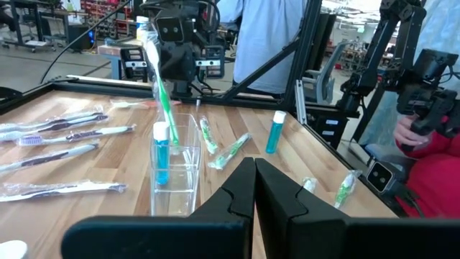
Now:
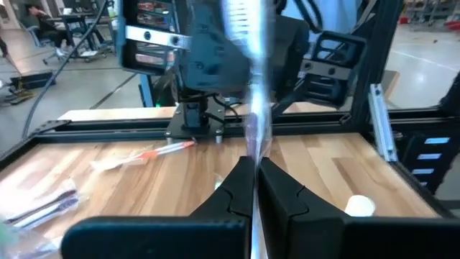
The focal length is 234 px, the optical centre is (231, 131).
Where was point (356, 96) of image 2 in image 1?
[288, 87]
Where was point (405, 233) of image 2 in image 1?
on the gripper
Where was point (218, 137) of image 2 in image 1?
[198, 101]
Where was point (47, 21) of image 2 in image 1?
out of view
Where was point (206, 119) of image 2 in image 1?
[190, 89]
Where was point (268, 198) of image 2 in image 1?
on the gripper
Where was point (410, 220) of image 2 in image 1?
on the gripper
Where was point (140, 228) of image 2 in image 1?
on the gripper
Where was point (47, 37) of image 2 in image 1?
out of view
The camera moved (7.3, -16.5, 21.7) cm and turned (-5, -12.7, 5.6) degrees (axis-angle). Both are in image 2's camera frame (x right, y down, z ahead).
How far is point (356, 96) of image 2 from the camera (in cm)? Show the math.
In image 1: (288, 87)
Lens distortion: small
With the camera's turn undone = (288, 87) rotated by (5, 12.7, -5.6) degrees = (343, 52)
Shift in y = 52 - 96 = -44 px
Pixels from centre = 52 - 131 = -79 px
Depth = (focal length * move down - pixels from centre * move ahead) / shift = (234 * (-16.5) - (-79) * 21.7) / (-44) = (-3861 - (-1714.3)) / (-44) = -2146.7 / (-44) = 48.8 cm
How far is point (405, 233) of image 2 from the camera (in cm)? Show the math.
In image 1: it moves with the camera, so can't triangulate
Depth by eye: about 3.5 cm
